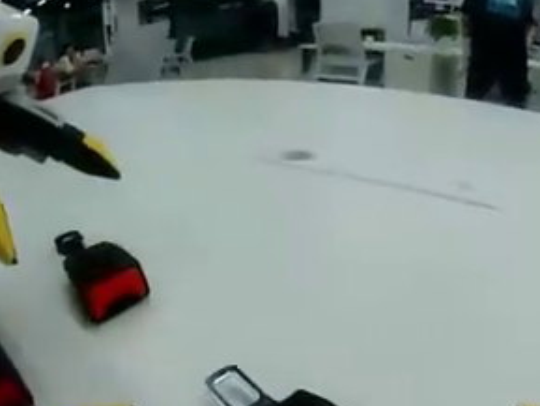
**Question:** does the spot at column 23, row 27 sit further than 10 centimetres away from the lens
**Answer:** Yep.

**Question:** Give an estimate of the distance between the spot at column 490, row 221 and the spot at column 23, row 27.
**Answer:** Around 44.7 centimetres.

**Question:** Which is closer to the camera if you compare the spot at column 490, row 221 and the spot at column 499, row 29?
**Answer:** The spot at column 490, row 221.

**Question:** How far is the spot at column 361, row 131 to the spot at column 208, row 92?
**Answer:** Around 57.8 centimetres.

